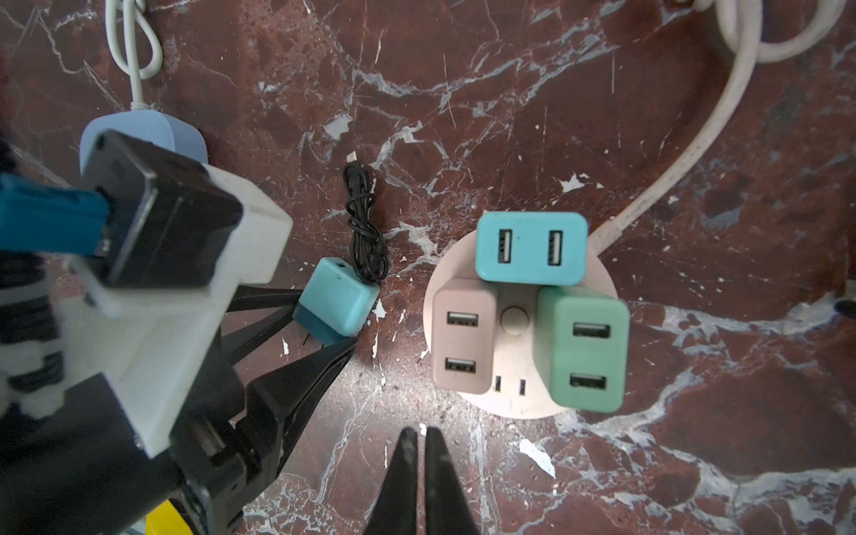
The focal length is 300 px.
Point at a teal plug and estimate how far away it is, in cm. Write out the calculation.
Pixel: (530, 247)
Opposite edges: (477, 244), (586, 250)
Size in the image = √((586 - 477)² + (250 - 244)²) = 109 px
Real size ≈ 4.0 cm
Distance = focal length × real size / size in the image = 300 × 4.0 / 109 = 11.0 cm
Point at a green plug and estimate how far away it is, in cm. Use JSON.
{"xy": [586, 349], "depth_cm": 11.3}
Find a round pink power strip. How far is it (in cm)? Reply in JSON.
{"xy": [510, 401], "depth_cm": 16.4}
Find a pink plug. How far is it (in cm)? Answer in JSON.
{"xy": [463, 340], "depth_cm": 12.3}
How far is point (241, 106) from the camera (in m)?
0.230
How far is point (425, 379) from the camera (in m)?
0.206
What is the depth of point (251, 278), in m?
0.105
